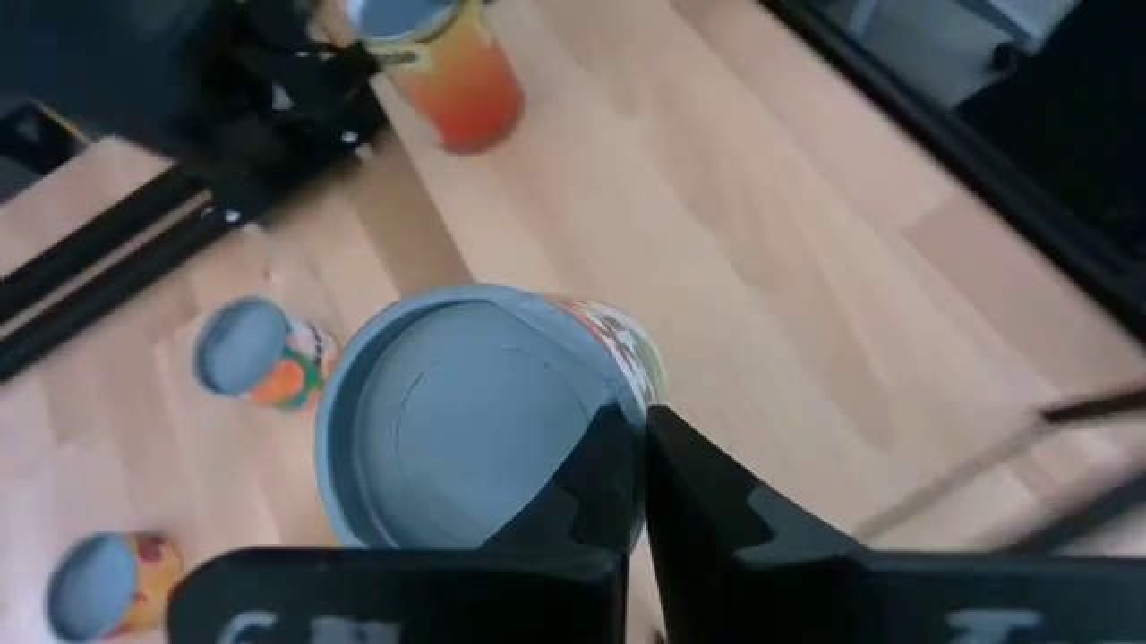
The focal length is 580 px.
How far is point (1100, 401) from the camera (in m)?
0.22
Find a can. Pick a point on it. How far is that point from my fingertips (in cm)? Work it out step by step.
Where the fingertips would meet: at (632, 429), depth ~ 11.0 cm
Can: at (264, 351), depth ~ 34.6 cm
Forward = object depth - fingertip depth = 34.6 - 11.0 = 23.6 cm
Right of the fingertips ~ -19.9 cm
Down from the fingertips ~ -0.5 cm
Distance = sqrt(forward**2 + right**2 + down**2) = sqrt(23.6**2 + (-19.9)**2 + (-0.5)**2) = 30.9 cm
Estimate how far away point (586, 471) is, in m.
0.08
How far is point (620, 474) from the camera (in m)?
0.08
